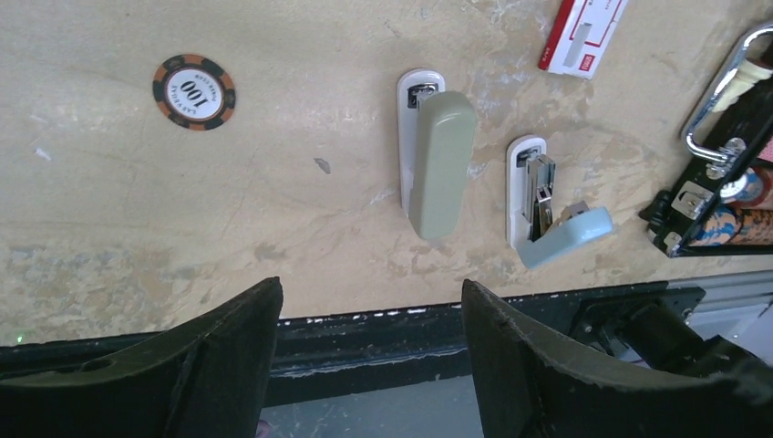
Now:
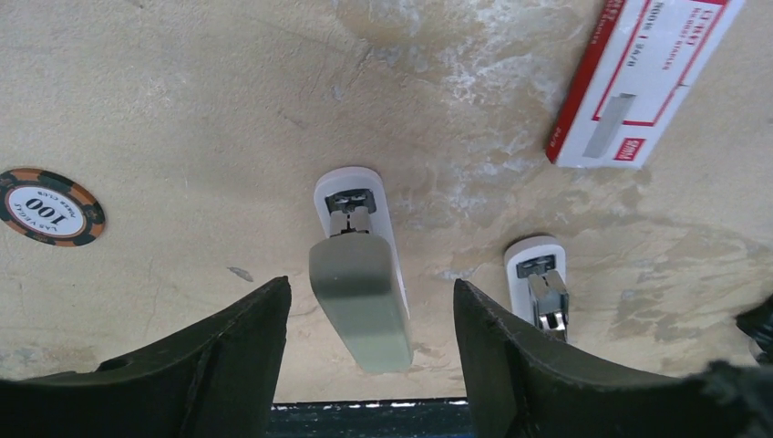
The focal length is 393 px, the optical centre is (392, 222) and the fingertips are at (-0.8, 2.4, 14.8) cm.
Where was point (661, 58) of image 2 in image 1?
[604, 2]
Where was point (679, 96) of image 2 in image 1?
[612, 28]
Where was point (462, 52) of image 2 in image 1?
out of view
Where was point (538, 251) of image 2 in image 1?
[530, 143]
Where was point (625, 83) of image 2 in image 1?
[587, 15]
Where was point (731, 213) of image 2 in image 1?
[635, 123]
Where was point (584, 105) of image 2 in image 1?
[566, 27]
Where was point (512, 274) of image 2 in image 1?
[513, 163]
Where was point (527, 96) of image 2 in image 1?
[531, 26]
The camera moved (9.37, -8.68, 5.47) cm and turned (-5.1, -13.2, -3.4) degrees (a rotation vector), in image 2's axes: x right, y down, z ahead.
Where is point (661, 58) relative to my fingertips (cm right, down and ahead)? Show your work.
Same point in image 1: (604, 2)
Lens distortion: small
Without the rotation = (604, 2) rotated by (5.1, 13.2, 3.4) degrees = (779, -75)
Shift in y = -75 - 58 = -133 px
Pixels from centre = -75 - 222 = -297 px
Depth = (focal length * move down - pixels from centre * move ahead) / shift = (393 * (-8.68) - (-297) * 5.47) / (-133) = (-3411.24 - (-1624.59)) / (-133) = -1786.65 / (-133) = 13.4 cm
Right of the camera: about 9.3 cm
Down from the camera: about -5.7 cm
Offset = (right, down, depth) - fingertips = (9.3, -5.7, 13.4) - (-0.8, 2.4, 14.8) = (10.1, -8.1, -1.4) cm
Would the fingertips close on that exact spot? no
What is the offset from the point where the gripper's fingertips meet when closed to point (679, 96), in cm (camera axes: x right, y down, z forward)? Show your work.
Same point in image 1: (612, 28)
Lens distortion: small
Without the rotation = (612, 28) rotated by (5.1, 13.2, 3.4) degrees = (786, -41)
Shift in y = -41 - 96 = -137 px
Pixels from centre = -41 - 222 = -263 px
Depth = (focal length * move down - pixels from centre * move ahead) / shift = (393 * (-8.68) - (-263) * 5.47) / (-137) = (-3411.24 - (-1438.61)) / (-137) = -1972.63 / (-137) = 14.4 cm
Right of the camera: about 10.7 cm
Down from the camera: about -4.7 cm
Offset = (right, down, depth) - fingertips = (10.7, -4.7, 14.4) - (-0.8, 2.4, 14.8) = (11.5, -7.1, -0.4) cm
Would the fingertips close on that exact spot? no
